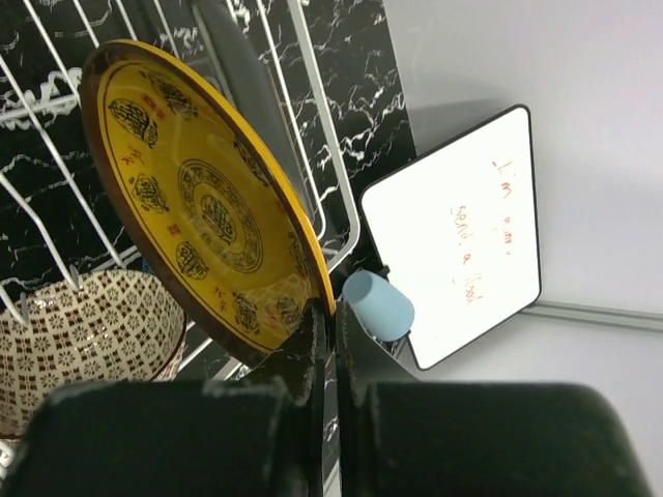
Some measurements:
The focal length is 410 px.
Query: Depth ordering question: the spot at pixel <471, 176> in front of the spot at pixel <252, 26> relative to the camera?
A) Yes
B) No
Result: B
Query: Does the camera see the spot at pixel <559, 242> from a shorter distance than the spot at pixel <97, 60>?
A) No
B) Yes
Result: A
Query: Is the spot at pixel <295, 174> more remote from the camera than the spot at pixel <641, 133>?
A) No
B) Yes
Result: A
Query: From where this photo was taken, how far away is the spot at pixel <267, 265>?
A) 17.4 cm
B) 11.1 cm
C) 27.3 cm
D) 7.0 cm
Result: A
